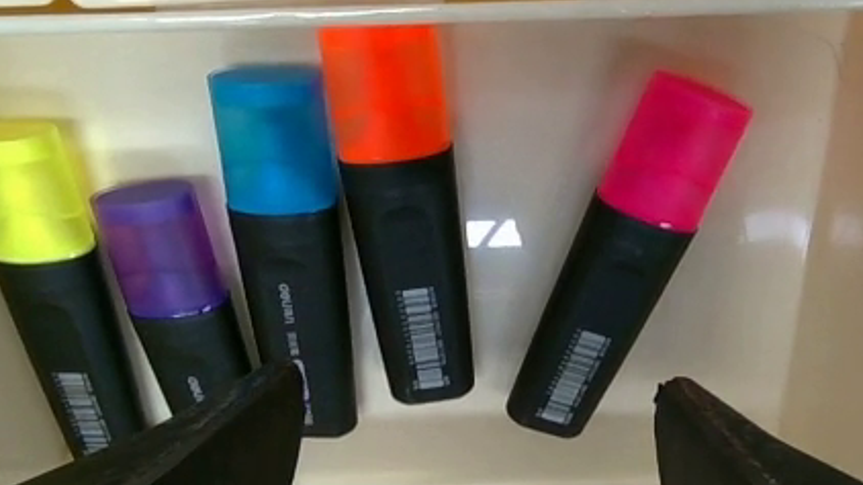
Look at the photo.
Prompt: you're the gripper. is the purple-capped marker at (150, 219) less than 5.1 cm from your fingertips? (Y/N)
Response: N

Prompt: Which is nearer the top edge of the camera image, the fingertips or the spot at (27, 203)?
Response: the spot at (27, 203)

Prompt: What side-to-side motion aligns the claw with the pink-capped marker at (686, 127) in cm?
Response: right 5 cm

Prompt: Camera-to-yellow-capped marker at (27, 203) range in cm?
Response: 19 cm

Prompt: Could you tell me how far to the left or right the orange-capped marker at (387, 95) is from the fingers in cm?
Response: left 2 cm

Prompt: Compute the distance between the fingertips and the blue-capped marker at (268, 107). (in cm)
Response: 8 cm

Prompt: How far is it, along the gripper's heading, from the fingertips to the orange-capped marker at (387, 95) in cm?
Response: 7 cm

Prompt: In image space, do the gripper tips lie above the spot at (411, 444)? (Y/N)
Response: Y

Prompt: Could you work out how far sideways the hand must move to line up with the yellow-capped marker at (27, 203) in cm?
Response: left 11 cm

